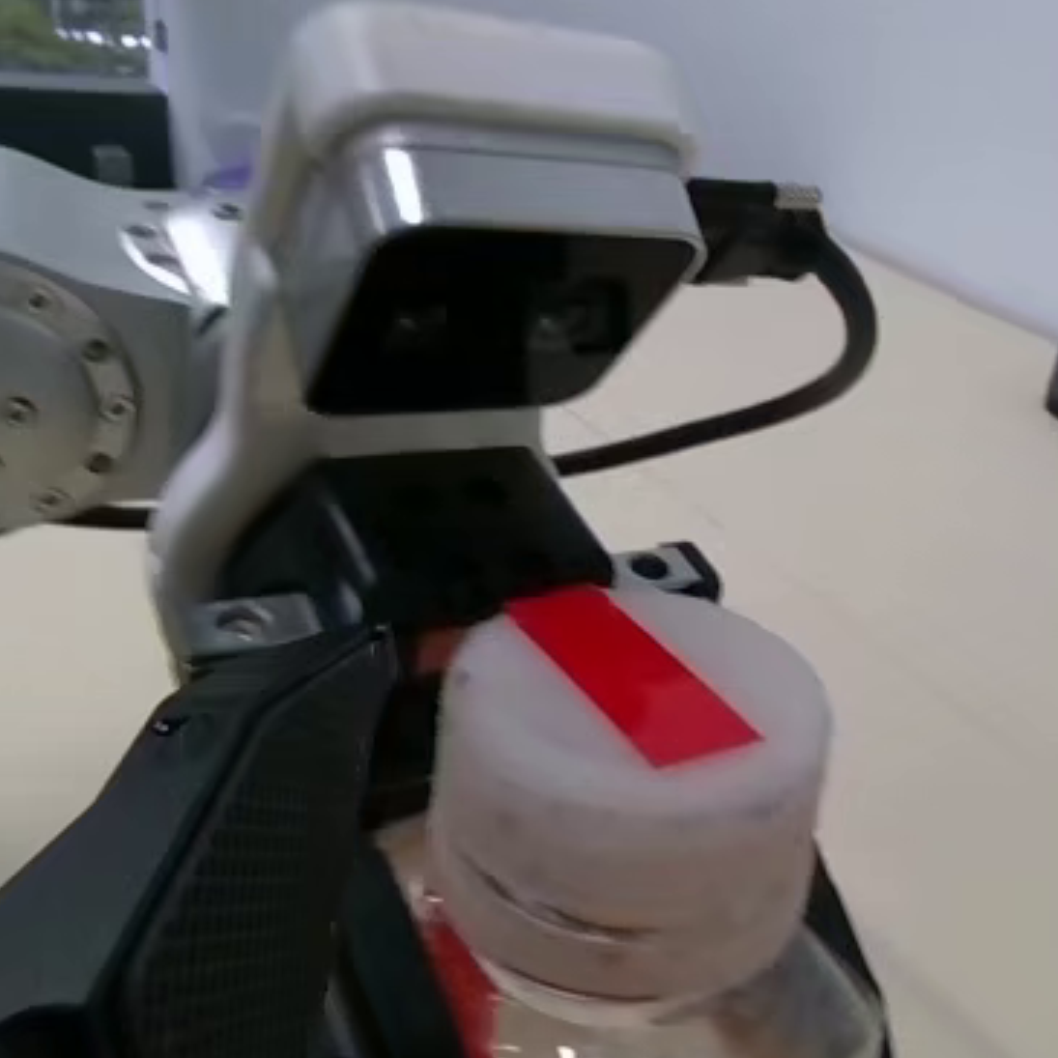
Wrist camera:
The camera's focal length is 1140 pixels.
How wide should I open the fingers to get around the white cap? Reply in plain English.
Roughly 3.8 cm.
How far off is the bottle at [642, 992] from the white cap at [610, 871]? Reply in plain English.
I'd say 1.5 cm.
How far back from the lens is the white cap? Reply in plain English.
I'd estimate 10.2 cm.
